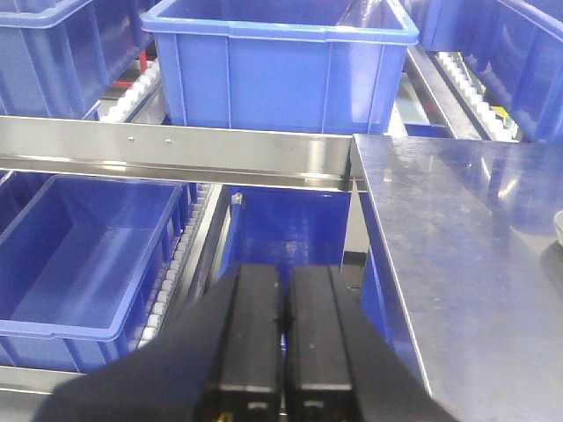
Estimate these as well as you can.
Estimate depth: the spot at pixel (x=242, y=349). -> about 3.3 inches
The spot at pixel (x=242, y=349) to the spot at pixel (x=425, y=393), how far? -> about 1.3 inches
Is the spot at pixel (x=496, y=293) less than 30 inches away from where the picture was taken? -> yes
